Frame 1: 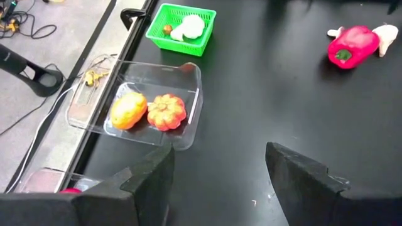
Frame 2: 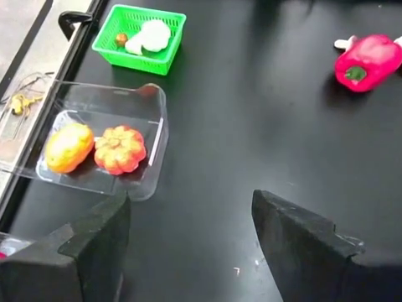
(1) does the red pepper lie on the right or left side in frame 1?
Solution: right
